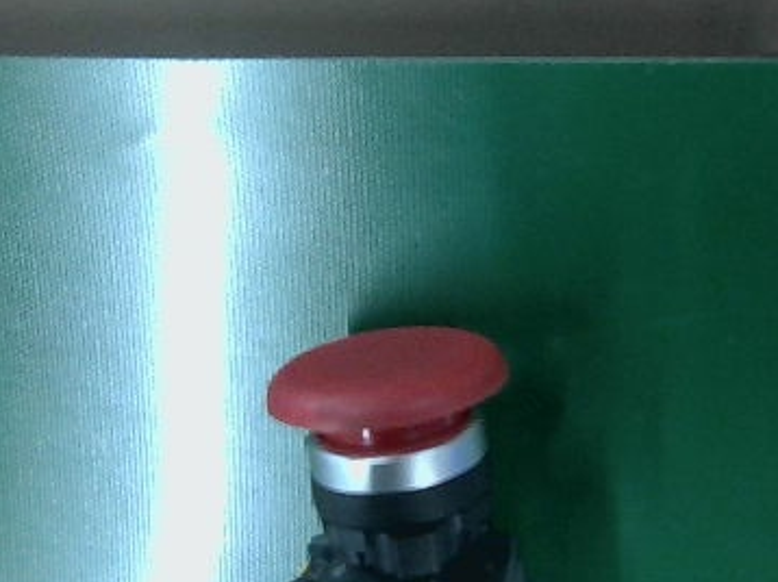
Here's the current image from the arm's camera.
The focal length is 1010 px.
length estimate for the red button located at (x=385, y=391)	1.5 inches
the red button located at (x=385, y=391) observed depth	6.0 inches
